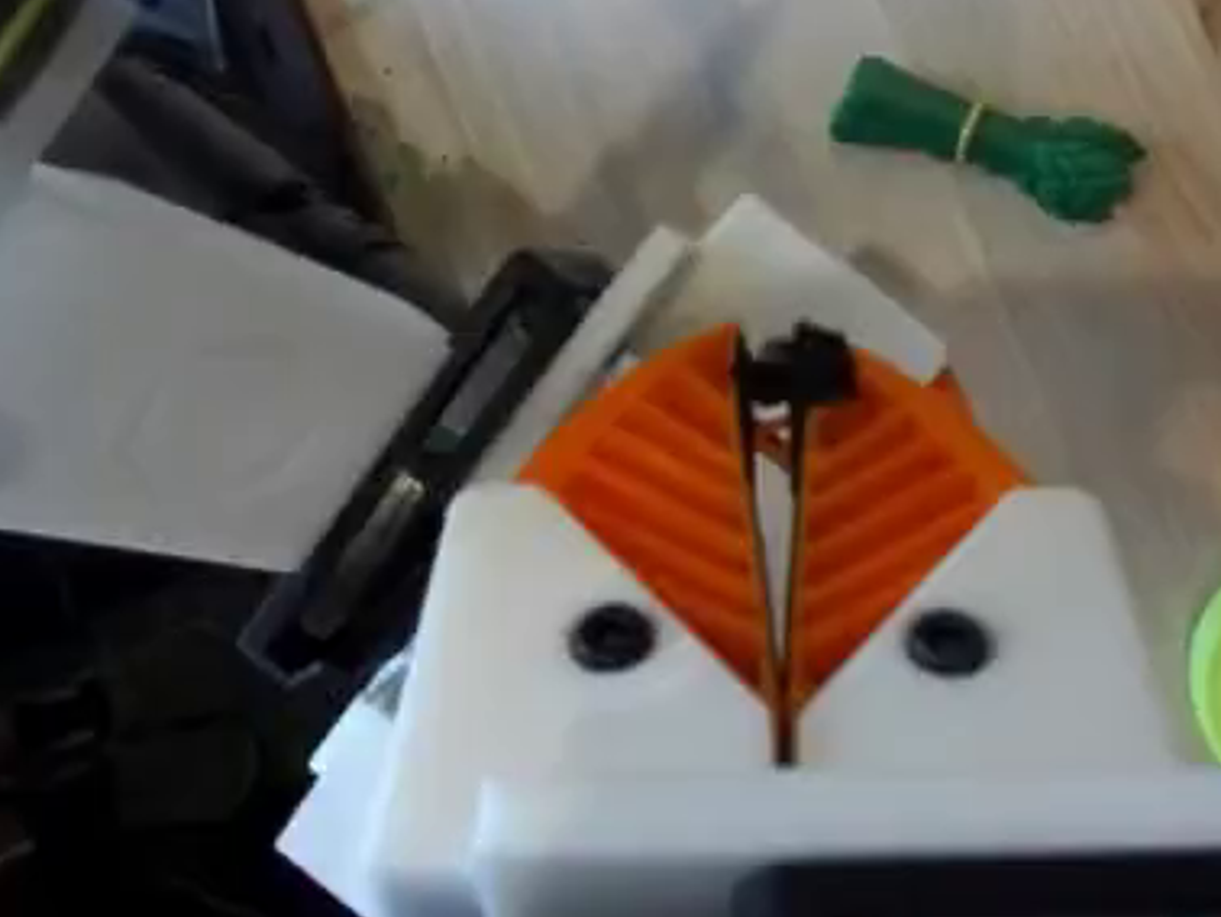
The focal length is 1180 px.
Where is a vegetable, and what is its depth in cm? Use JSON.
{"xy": [983, 130], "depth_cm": 38.7}
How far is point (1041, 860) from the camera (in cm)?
9.9
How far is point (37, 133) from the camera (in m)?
0.150
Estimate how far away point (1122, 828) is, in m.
0.101
